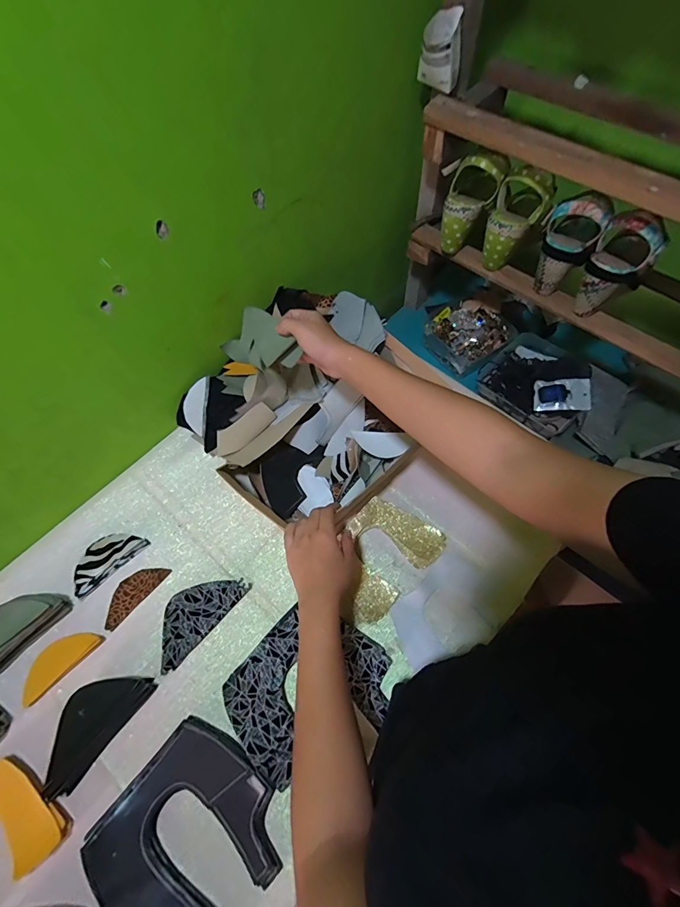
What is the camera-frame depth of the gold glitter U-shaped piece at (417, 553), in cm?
59.4
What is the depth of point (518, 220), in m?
0.595
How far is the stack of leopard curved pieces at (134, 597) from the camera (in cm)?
58.1
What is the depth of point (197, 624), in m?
0.553
